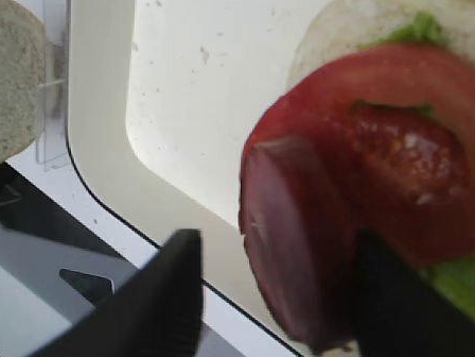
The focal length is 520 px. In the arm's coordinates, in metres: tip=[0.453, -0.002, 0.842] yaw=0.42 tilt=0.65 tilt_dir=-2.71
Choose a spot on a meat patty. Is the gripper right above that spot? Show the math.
Meat patty: pixel (297, 239)
Where the gripper would land: (277, 270)
Offset right in the picture ~ 0.007 m
Offset up in the picture ~ 0.012 m
Picture right, in the arm's axes = (cos(yaw), sin(yaw)) = (cos(0.42), sin(0.42)) = (0.913, 0.408)
Picture up, in the arm's axes = (-sin(yaw), cos(yaw)) = (-0.408, 0.913)
Move = offset right * picture right + offset up * picture up = 0.007 * (0.913, 0.408) + 0.012 * (-0.408, 0.913) = (0.001, 0.014) m
Goal = tip + move = (0.453, -0.002) + (0.001, 0.014) = (0.454, 0.012) m
Distance to move = sqrt(0.001**2 + 0.014**2) = 0.014 m
Lined up (within 0.02 m)? 0.014 < 0.02, so yes
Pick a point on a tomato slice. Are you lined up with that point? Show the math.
Tomato slice: pixel (436, 164)
Where the gripper would land: (277, 270)
Offset right in the picture ~ 0.021 m
Offset up in the picture ~ 0.021 m
Picture right, in the arm's axes = (cos(yaw), sin(yaw)) = (cos(0.42), sin(0.42)) = (0.913, 0.408)
Picture up, in the arm's axes = (-sin(yaw), cos(yaw)) = (-0.408, 0.913)
Move = offset right * picture right + offset up * picture up = 0.021 * (0.913, 0.408) + 0.021 * (-0.408, 0.913) = (0.011, 0.028) m
Goal = tip + move = (0.453, -0.002) + (0.011, 0.028) = (0.464, 0.026) m
Distance to move = sqrt(0.011**2 + 0.028**2) = 0.030 m
Lined up (within 0.02 m)? 0.030 >= 0.02, so no
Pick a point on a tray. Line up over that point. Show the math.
Tray: pixel (106, 49)
Where the gripper would land: (277, 270)
Offset right in the picture ~ -0.121 m
Offset up in the picture ~ 0.026 m
Picture right, in the arm's axes = (cos(yaw), sin(yaw)) = (cos(0.42), sin(0.42)) = (0.913, 0.408)
Picture up, in the arm's axes = (-sin(yaw), cos(yaw)) = (-0.408, 0.913)
Move = offset right * picture right + offset up * picture up = -0.121 * (0.913, 0.408) + 0.026 * (-0.408, 0.913) = (-0.121, -0.026) m
Goal = tip + move = (0.453, -0.002) + (-0.121, -0.026) = (0.332, -0.028) m
Distance to move = sqrt((-0.121)**2 + (-0.026)**2) = 0.124 m
Lined up already (within 0.02 m)? 0.124 >= 0.02, so no
